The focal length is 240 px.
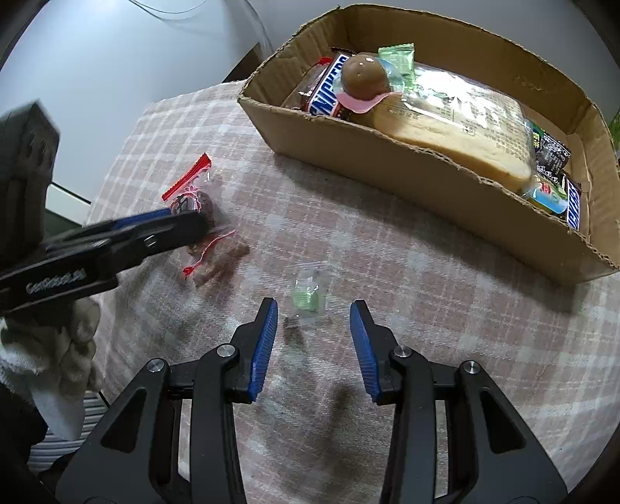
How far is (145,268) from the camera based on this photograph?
0.188 metres

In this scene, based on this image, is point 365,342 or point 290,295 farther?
point 290,295

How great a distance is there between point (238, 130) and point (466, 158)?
0.195 metres

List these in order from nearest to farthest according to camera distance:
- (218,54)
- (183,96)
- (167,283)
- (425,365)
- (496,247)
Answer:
(425,365)
(496,247)
(167,283)
(183,96)
(218,54)

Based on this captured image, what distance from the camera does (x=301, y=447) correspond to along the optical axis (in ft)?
0.369

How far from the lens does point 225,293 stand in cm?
15.9

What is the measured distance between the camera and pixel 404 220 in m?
0.141

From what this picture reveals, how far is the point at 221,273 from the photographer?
6.46 inches

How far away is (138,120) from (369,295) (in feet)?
1.481

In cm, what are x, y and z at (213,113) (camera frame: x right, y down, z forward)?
(-11.1, -15.0, 22.6)

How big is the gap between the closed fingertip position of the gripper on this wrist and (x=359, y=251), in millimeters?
45

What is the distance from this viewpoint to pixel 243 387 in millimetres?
61

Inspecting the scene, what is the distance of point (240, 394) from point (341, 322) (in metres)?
0.083

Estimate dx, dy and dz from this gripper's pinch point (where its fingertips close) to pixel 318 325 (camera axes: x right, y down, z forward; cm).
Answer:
(0.3, 1.1, 0.8)

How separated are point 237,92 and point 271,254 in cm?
20.2

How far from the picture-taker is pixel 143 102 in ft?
1.038

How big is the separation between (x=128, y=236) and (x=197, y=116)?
214 mm

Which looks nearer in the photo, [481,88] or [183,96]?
[481,88]

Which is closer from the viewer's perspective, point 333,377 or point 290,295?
point 333,377

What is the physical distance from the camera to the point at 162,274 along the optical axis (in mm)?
180

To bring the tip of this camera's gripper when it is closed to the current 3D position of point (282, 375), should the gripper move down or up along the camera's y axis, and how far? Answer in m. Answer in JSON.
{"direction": "down", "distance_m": 0.045}

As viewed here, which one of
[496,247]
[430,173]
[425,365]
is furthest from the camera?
[496,247]

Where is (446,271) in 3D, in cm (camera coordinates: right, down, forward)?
(8.1, 1.6, 12.5)

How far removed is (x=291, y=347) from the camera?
136 millimetres

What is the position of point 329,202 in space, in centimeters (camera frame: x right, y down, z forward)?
(1.2, -2.8, 15.7)

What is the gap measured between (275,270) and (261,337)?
0.233 ft

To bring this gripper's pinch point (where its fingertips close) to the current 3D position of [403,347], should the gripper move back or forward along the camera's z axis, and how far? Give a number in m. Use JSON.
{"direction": "back", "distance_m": 0.051}
